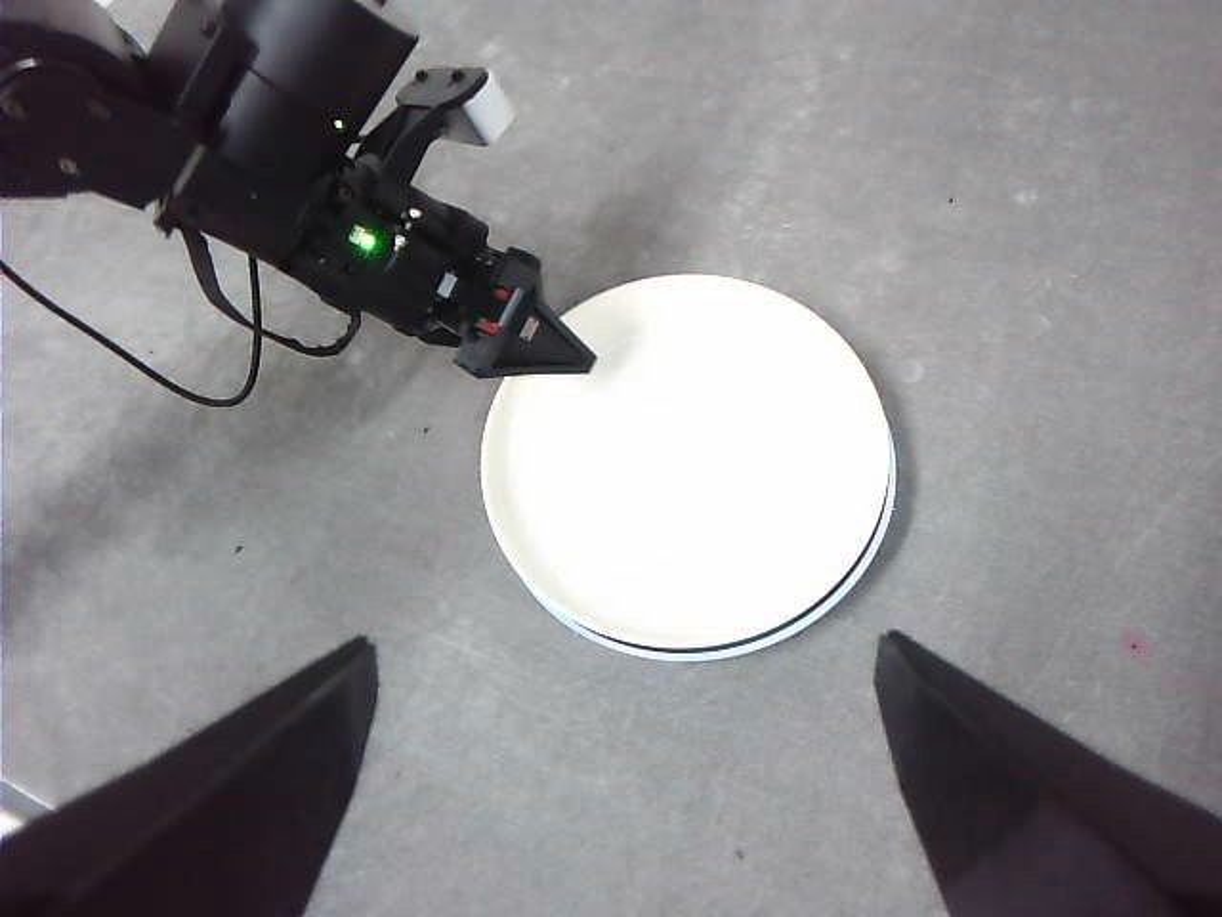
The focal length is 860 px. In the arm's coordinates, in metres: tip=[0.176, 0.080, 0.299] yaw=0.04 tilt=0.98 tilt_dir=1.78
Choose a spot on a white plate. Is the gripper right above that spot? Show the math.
White plate: at (690, 497)
Going straight down, the gripper lands at: (785, 904)
Error right in the image ≈ -0.030 m
Error up in the image ≈ 0.187 m
Image right, in the arm's axes = (cos(yaw), sin(yaw)) = (cos(0.04), sin(0.04)) = (0.999, 0.040)
Image up, in the arm's axes = (-sin(yaw), cos(yaw)) = (-0.040, 0.999)
Move = error right × image right + error up × image up = -0.030 × (0.999, 0.040) + 0.187 × (-0.040, 0.999) = (-0.037, 0.186) m
Goal = tip + move = (0.176, 0.080) + (-0.037, 0.186) = (0.139, 0.266) m
Distance to move = √((-0.037)² + 0.186²) = 0.190 m
Lined up (within 0.02 m)? 0.190 ≥ 0.02, so no
